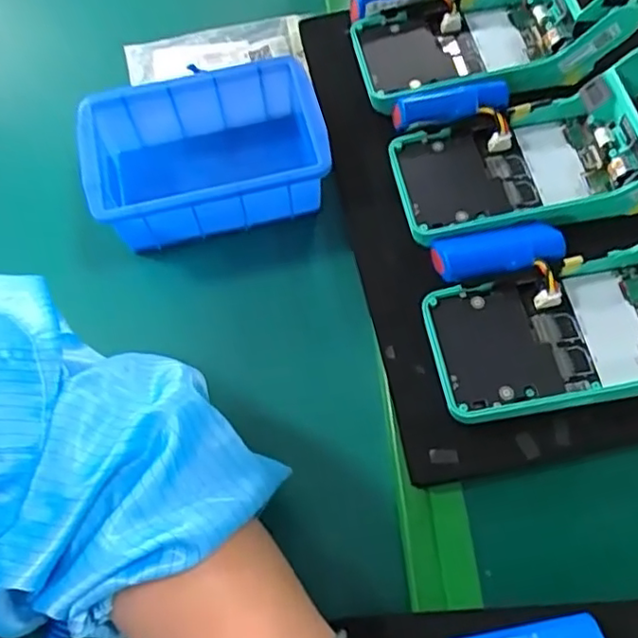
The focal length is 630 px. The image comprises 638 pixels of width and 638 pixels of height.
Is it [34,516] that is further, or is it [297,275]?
[297,275]

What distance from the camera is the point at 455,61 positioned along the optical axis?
1.380 feet

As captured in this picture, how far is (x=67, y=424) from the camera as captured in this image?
0.26 metres

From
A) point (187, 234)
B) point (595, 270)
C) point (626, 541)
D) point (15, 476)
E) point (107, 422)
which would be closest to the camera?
point (15, 476)

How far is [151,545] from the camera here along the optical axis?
0.24m

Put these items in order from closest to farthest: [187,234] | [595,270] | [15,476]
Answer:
[15,476] < [595,270] < [187,234]

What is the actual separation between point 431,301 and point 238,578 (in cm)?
17.2

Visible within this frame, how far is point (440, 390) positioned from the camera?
33.1cm

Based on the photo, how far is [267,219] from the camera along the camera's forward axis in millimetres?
406

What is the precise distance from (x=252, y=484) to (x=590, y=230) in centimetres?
25.3

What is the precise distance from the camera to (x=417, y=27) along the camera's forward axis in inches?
16.48

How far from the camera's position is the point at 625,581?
30.2 cm

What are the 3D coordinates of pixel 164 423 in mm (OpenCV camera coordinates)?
(-63, 43, 257)

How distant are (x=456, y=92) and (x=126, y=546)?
31.3cm

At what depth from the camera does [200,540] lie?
0.25 metres

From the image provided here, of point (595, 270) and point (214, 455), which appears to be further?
point (595, 270)

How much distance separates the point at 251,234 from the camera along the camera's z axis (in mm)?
411

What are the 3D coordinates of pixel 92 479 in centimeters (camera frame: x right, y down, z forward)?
(-8.8, 6.2, 24.4)

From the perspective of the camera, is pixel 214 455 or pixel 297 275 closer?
pixel 214 455

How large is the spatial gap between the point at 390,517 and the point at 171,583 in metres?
0.12

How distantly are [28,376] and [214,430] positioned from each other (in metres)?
0.08

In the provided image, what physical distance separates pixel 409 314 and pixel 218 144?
189 millimetres

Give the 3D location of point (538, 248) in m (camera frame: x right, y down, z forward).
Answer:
(0.118, -0.038, 0.340)
